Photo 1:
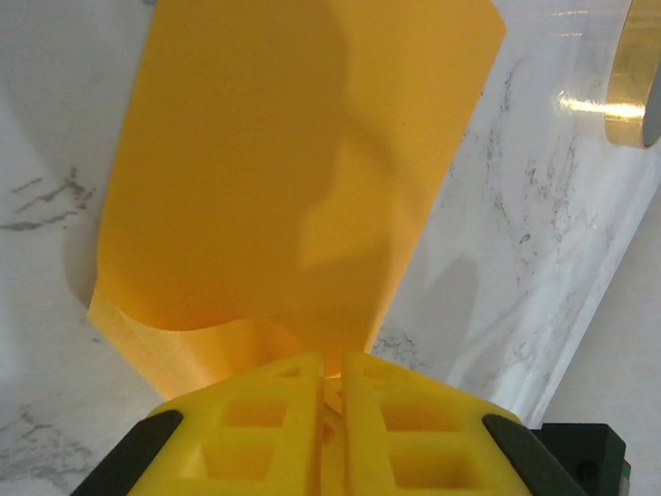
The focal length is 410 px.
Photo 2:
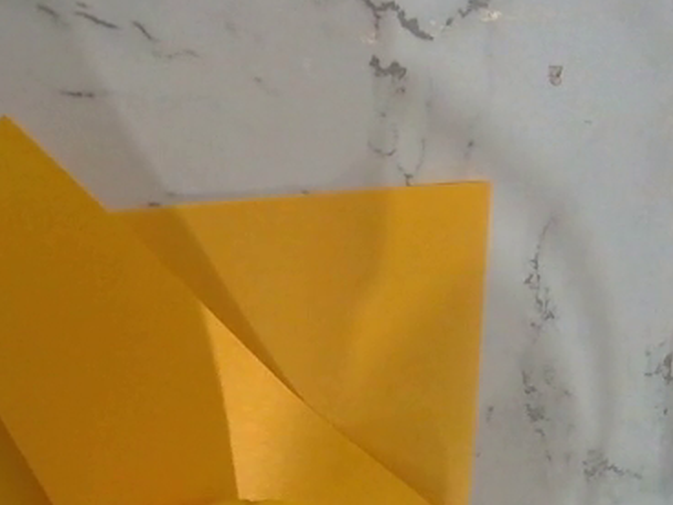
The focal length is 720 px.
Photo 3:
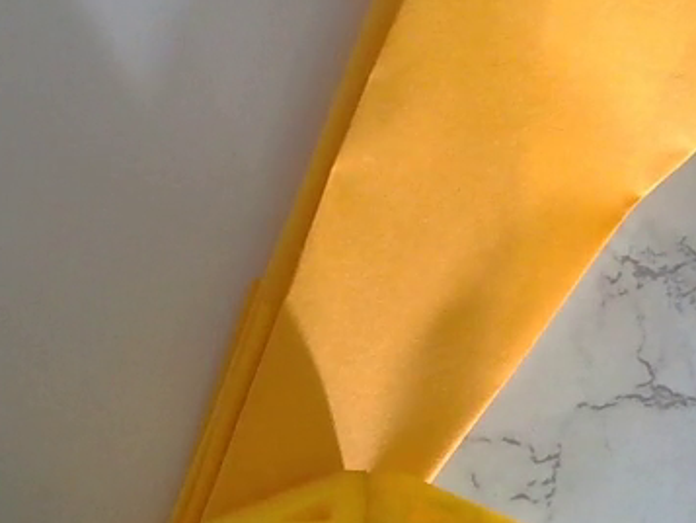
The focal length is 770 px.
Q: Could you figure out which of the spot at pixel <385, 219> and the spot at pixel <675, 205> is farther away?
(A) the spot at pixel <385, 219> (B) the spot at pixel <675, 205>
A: B
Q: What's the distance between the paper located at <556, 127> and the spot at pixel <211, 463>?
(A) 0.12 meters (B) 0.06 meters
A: B
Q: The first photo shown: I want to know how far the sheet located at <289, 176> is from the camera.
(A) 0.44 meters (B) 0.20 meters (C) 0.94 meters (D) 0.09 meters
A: D
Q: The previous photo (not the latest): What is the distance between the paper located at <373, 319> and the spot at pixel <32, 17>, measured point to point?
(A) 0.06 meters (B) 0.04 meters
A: A
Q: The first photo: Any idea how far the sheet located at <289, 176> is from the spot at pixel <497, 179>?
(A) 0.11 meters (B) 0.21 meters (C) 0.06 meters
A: A
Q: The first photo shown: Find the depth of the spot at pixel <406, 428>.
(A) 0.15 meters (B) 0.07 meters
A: B
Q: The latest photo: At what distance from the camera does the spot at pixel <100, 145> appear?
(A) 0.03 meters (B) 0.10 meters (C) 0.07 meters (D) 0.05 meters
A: C
